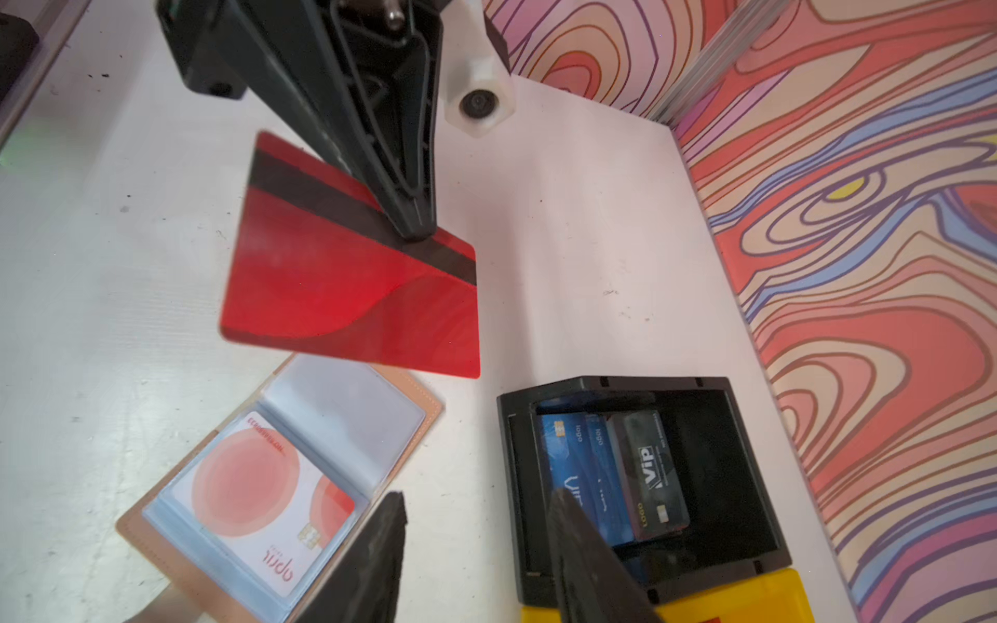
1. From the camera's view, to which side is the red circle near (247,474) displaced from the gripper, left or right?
left
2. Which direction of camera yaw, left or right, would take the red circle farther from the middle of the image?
right
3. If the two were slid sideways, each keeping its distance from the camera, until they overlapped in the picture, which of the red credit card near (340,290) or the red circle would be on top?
the red credit card
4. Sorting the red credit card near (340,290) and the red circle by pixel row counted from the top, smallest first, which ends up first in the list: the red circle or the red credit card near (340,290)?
the red credit card
